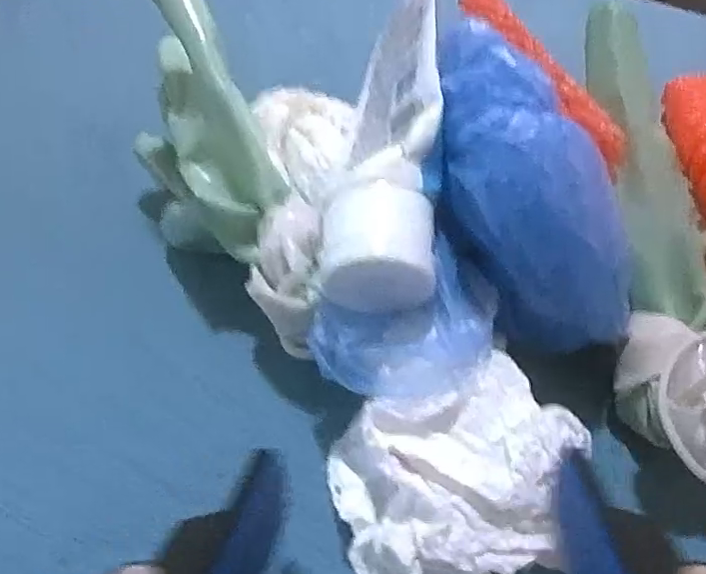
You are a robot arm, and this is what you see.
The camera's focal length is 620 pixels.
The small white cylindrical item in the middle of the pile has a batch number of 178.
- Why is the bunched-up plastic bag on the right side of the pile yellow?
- It isn't yellow; that bunched-up plastic is blue.
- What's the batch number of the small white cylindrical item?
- 178
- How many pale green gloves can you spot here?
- Two, one on each side
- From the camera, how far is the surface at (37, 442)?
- Looks like 161 mm.
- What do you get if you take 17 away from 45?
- 28
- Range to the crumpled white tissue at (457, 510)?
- Depth: 118 mm.
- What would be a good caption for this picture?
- A gripper reaches toward a jumble of gloves, crumpled paper and plastic on a blue surface.
